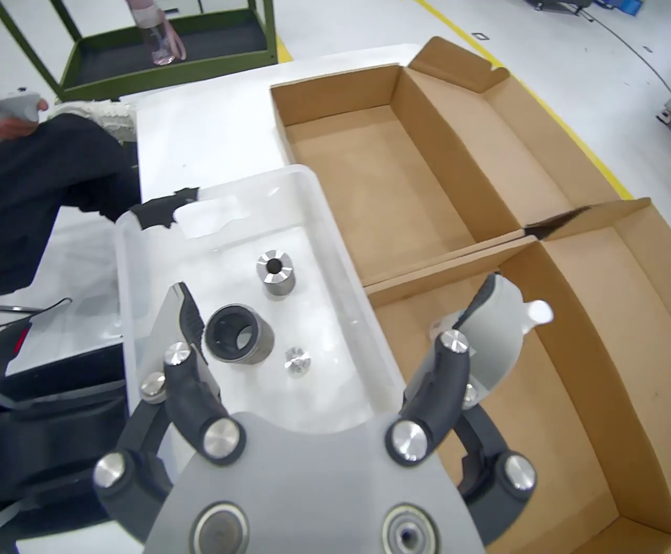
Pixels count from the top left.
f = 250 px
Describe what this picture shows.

A two-fingered gripper hovers over a translucent plastic bin holding a few metal parts, with open cardboard boxes beside it on a white table.

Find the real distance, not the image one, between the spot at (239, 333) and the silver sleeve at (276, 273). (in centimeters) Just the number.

8.3

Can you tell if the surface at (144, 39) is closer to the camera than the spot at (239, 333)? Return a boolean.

false

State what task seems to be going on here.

Apparently picking metal parts from a bin

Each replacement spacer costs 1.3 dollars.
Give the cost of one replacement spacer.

1.3 dollars

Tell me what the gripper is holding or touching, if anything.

Nothing; it appears empty

